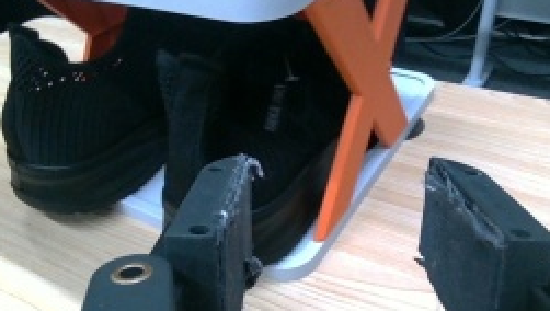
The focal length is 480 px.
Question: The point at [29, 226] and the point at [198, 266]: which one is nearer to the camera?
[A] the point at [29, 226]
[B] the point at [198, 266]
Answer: [B]

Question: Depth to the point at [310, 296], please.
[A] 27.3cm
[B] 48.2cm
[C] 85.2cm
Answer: [A]

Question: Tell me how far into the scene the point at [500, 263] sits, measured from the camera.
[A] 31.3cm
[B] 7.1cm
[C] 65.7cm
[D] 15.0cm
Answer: [B]

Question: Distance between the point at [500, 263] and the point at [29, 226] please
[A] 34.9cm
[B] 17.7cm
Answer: [A]

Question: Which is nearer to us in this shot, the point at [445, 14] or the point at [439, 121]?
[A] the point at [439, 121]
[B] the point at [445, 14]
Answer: [A]

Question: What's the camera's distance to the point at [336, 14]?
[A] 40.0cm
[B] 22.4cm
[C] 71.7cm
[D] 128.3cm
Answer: [B]

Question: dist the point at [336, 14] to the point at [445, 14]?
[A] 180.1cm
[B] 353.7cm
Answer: [A]

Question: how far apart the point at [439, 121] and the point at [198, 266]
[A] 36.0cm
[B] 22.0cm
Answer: [A]

